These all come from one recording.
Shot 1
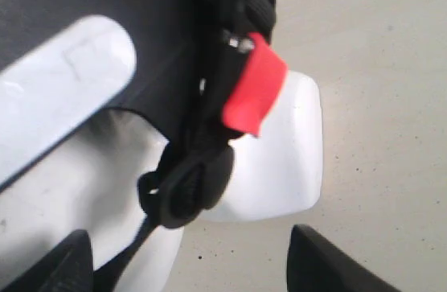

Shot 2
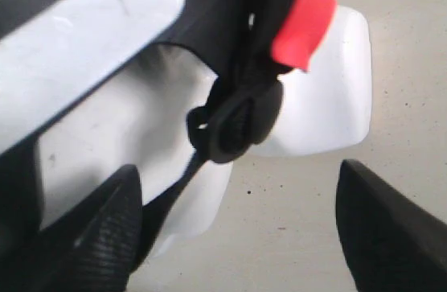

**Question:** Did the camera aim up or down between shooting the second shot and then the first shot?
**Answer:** up

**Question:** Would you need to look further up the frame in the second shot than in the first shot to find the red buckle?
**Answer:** yes

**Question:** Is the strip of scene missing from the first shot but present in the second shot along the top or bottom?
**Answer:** bottom

